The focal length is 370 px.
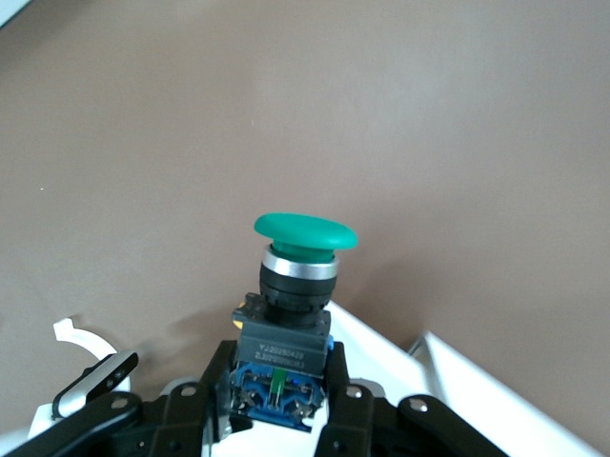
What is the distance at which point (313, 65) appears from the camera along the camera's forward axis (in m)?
0.43

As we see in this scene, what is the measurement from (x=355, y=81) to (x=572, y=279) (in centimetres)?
34.1

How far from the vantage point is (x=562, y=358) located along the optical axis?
1.460 feet

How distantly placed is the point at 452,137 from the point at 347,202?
14.0cm

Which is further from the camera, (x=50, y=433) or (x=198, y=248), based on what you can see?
(x=198, y=248)

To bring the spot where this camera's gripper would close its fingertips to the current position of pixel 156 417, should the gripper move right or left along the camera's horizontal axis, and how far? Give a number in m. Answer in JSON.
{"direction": "left", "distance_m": 0.034}

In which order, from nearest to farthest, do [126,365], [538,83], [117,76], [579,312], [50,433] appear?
[50,433] → [538,83] → [579,312] → [117,76] → [126,365]

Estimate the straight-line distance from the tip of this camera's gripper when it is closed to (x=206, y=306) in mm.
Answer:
375

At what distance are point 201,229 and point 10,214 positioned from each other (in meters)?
0.30

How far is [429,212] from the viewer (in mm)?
438

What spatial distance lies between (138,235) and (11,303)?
0.843 ft

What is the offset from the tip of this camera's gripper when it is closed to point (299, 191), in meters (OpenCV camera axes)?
(0.001, -0.107, 0.295)

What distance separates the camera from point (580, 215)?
410 millimetres

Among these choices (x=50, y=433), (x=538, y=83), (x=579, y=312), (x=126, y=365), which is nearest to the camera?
(x=50, y=433)

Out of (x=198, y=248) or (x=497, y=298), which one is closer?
(x=497, y=298)

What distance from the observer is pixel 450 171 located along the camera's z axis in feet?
1.40

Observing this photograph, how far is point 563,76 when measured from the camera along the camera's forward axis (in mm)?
387

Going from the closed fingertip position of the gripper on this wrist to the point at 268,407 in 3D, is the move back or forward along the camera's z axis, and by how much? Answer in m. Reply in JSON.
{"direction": "back", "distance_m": 0.026}

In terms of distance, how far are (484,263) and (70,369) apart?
0.63m

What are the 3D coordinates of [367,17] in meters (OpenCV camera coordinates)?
(0.067, -0.237, 0.408)

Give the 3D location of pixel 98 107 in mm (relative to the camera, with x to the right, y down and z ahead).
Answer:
(-275, -162, 482)

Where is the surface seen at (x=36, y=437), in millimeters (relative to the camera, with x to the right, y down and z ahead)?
(-69, 53, 93)

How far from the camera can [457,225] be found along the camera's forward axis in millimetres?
435

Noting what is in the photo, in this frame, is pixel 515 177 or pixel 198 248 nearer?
pixel 515 177

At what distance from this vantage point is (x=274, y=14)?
0.42 metres

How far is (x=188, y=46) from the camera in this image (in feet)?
1.47

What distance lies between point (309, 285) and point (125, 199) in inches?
17.61
